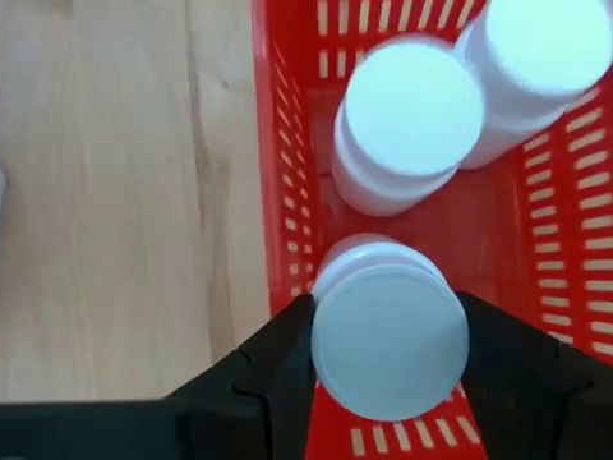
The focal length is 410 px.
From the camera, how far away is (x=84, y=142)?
182mm

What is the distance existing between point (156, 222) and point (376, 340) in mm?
120

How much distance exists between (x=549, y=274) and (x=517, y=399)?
10.5 centimetres

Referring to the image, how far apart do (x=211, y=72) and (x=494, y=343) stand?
0.521ft

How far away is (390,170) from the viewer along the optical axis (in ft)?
0.338

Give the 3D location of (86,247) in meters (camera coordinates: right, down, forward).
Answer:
(-0.090, 0.007, 0.178)

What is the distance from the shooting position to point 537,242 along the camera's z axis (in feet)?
0.528

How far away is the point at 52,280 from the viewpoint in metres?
0.177

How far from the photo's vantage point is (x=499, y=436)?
7.5cm

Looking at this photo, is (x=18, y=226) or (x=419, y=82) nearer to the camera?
(x=419, y=82)

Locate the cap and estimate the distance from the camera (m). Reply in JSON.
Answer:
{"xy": [391, 335], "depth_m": 0.090}

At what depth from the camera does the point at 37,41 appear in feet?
0.612

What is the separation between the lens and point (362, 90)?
0.340 ft

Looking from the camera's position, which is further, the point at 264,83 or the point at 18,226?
the point at 18,226

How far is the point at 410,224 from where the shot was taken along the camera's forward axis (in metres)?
0.171

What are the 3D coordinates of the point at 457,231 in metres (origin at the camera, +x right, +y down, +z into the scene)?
(0.064, 0.001, 0.170)

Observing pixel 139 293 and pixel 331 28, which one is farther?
pixel 139 293

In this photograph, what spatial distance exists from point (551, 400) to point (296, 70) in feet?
0.446
